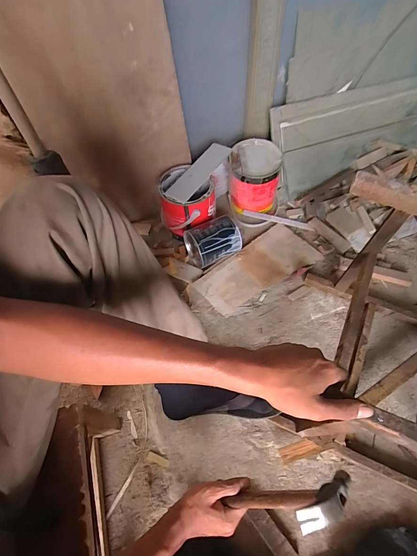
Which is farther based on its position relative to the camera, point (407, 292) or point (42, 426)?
point (407, 292)

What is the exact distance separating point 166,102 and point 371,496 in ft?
3.22

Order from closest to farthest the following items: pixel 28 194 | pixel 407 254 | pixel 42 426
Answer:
pixel 28 194, pixel 42 426, pixel 407 254

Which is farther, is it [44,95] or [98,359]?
[44,95]

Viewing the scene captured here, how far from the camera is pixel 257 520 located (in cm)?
50.4

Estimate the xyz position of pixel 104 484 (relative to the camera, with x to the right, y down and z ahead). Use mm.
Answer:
(-220, 441, 606)

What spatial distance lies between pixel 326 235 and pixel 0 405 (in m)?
0.85

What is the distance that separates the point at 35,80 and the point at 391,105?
38.79 inches

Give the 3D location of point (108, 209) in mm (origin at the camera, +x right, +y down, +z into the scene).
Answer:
(-120, -81, 373)

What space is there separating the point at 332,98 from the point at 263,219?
403 mm

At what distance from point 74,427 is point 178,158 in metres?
0.71

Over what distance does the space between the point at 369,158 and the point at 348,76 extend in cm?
24.1

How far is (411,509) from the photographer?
1.685 feet

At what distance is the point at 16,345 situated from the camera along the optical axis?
26.0 cm

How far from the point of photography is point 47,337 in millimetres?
264

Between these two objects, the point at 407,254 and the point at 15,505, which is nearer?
the point at 15,505

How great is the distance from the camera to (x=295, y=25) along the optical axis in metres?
0.79

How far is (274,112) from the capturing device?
0.88 meters

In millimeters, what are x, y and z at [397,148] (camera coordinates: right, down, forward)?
(615, -414, 965)

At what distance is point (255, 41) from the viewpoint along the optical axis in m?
0.80

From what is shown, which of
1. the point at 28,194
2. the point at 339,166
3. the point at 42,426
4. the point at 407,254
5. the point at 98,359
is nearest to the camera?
the point at 98,359

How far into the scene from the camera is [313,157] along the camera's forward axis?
3.015 feet

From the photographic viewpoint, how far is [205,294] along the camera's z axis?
2.557ft
